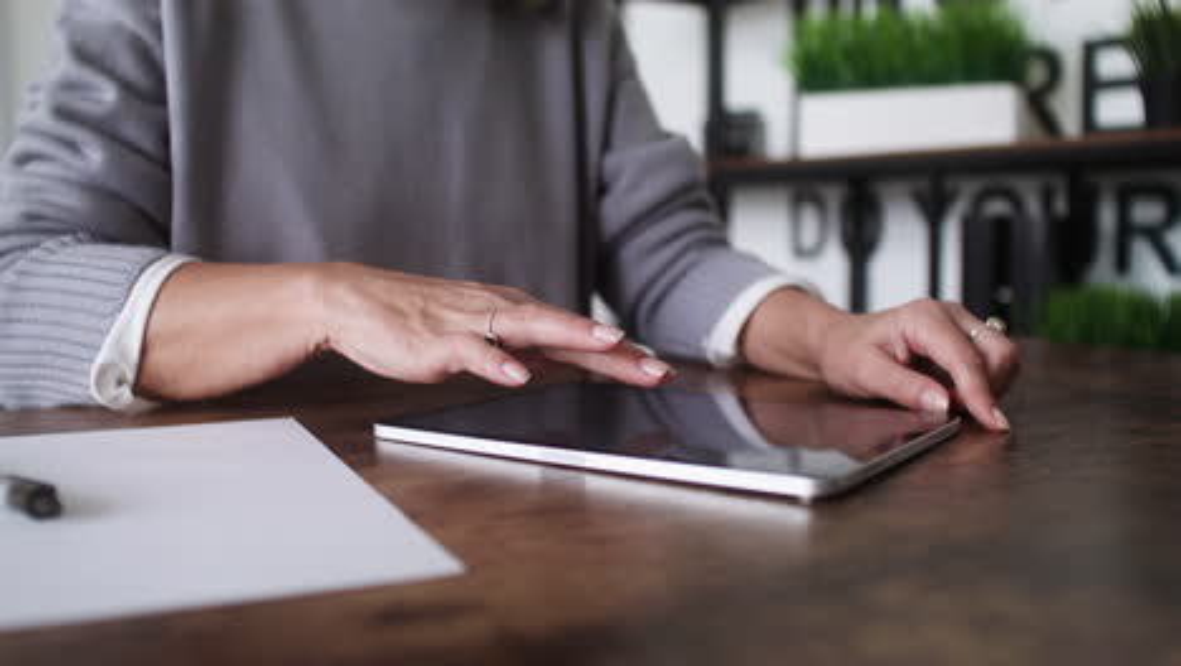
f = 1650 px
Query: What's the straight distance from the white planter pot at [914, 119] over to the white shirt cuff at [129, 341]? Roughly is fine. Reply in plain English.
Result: The actual distance between the white planter pot at [914, 119] and the white shirt cuff at [129, 341] is close to 130 cm.
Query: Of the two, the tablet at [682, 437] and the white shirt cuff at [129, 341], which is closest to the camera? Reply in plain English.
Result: Comparing how far the tablet at [682, 437] and the white shirt cuff at [129, 341] are from the camera, the nearer is the tablet.
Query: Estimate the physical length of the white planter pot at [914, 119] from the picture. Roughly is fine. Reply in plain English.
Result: The length of the white planter pot at [914, 119] is about 28 cm.
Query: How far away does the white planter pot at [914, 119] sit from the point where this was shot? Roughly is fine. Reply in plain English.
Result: Along the camera's viewing axis, the white planter pot at [914, 119] is 199 cm out.
